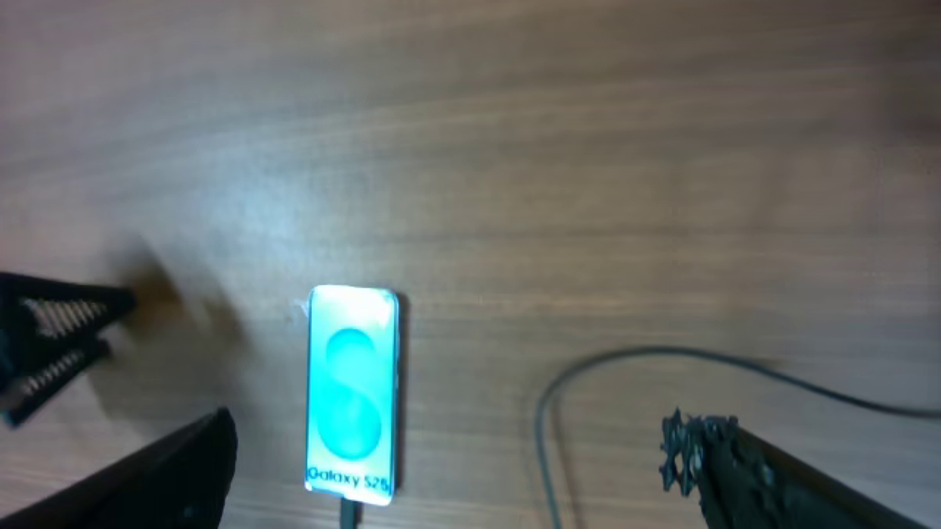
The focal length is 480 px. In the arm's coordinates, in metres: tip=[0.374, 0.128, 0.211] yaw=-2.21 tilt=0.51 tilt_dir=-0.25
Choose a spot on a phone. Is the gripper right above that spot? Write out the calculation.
Phone: at (355, 313)
Going straight down, the gripper lands at: (538, 329)
Error right in the image: about -0.128 m
Error up in the image: about 0.008 m
Image right, in the arm's axes = (cos(yaw), sin(yaw)) = (cos(-2.21), sin(-2.21)) = (-0.597, -0.803)
Image up, in the arm's axes = (-sin(yaw), cos(yaw)) = (0.803, -0.597)
Move = error right * image right + error up * image up = -0.128 * (-0.597, -0.803) + 0.008 * (0.803, -0.597) = (0.083, 0.098) m
Target = tip + move = (0.374, 0.128) + (0.083, 0.098) = (0.457, 0.226) m
Distance to move = sqrt(0.083^2 + 0.098^2) = 0.128 m
Lined up (within 0.02 m)? 0.128 >= 0.02, so no
